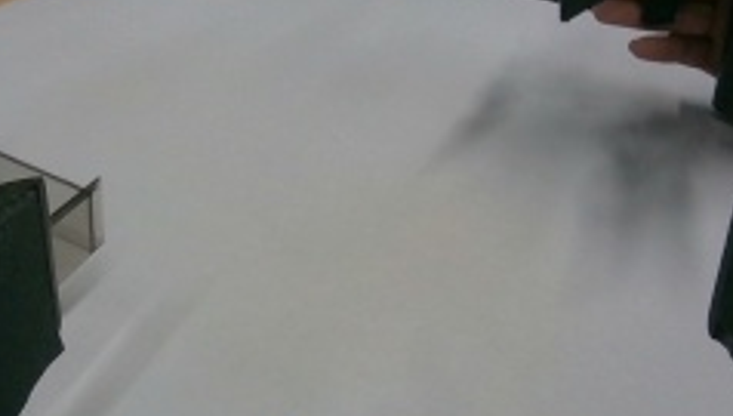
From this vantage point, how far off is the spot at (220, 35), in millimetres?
452mm
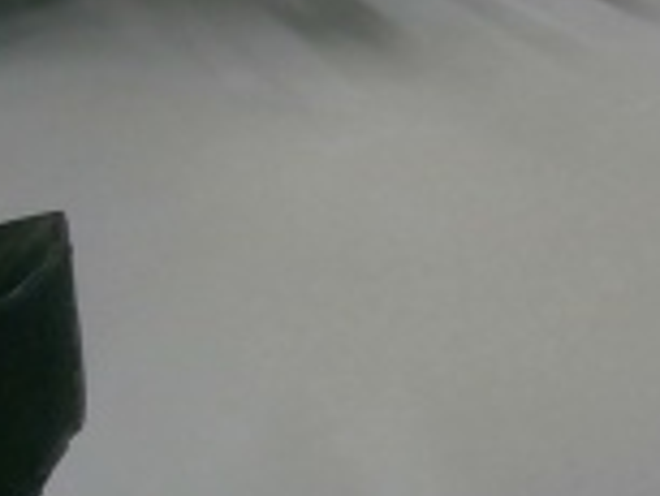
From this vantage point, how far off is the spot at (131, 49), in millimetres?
357mm
